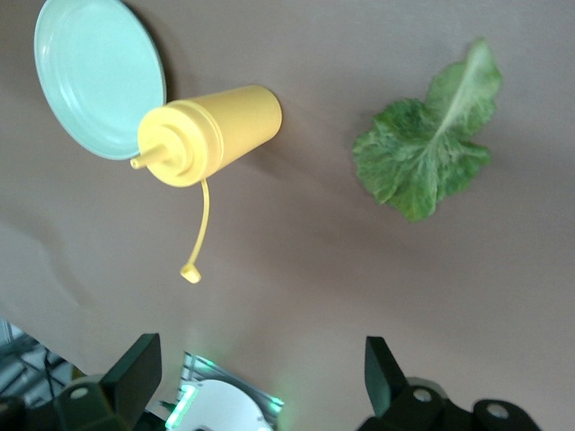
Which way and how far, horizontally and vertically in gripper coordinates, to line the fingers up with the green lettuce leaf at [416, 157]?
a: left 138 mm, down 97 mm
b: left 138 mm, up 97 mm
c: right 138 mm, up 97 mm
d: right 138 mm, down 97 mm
c
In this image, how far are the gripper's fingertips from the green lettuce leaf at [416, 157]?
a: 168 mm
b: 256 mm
b
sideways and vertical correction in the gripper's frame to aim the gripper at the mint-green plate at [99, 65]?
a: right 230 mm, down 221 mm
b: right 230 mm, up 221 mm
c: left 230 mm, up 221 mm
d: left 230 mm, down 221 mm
c
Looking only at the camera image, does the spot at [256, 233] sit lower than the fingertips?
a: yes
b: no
b
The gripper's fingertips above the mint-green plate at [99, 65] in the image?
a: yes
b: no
b
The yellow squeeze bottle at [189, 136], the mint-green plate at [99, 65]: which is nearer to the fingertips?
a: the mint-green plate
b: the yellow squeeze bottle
b
